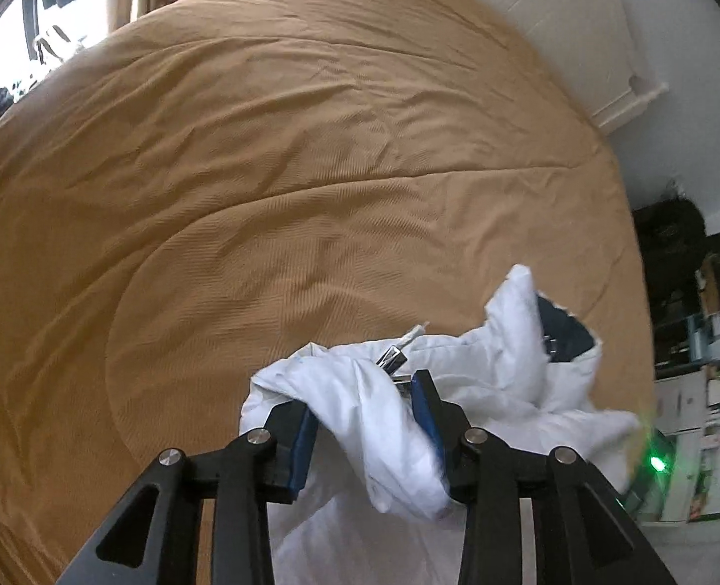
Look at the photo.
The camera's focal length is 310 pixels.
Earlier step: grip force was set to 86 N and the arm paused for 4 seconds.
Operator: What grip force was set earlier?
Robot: 86 N
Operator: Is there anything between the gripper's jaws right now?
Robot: Yes, it has a bunched fold of white fabric between its jaws.
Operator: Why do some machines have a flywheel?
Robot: A flywheel stores rotational energy and helps keep the machine's speed steady.
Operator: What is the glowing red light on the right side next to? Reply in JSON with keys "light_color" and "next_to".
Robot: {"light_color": "green, not red", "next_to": "the edge of the white fabric"}
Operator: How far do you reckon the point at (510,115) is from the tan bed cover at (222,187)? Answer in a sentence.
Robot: They're about 62.3 centimetres apart.
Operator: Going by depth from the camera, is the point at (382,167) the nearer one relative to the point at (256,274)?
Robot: no
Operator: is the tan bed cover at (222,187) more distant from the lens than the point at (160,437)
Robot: yes
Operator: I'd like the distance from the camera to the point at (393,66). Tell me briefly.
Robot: About 41.9 centimetres from the camera.
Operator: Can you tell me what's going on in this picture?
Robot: A black two-jawed gripper is pinching a piece of white fabric above a wide tan ribbed cloth surface, with some clutter off to the right.
